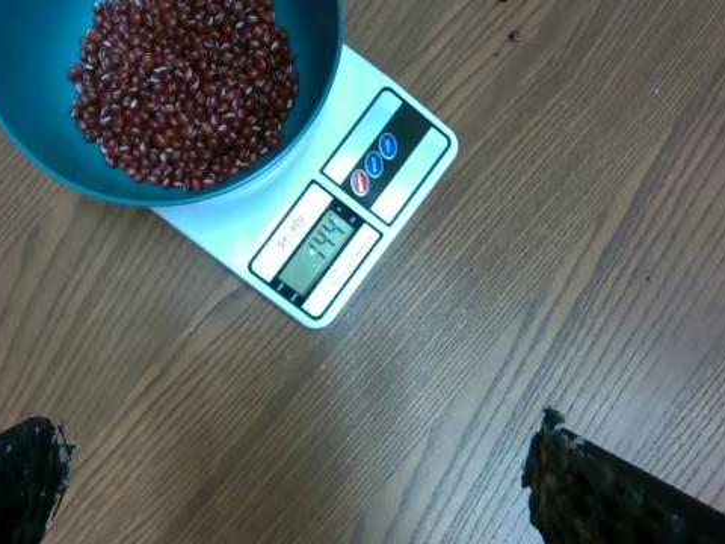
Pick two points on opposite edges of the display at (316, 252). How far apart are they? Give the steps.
Actual span ~ 5.2 cm
Edge pixels: (290, 287), (342, 219)
Span in the image = sqrt((342 - 290)**2 + (287 - 219)**2) = 86 px
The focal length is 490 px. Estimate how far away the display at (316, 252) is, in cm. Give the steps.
Depth = focal length * actual span / span in the image = 490 * 5.2 / 86 = 29.6 cm
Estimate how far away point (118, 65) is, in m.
0.27
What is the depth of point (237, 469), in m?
0.31
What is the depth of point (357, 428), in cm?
31.4
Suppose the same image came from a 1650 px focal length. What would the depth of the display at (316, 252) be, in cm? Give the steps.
Depth = focal length * actual span / span in the image = 1650 * 5.2 / 86 = 99.8 cm
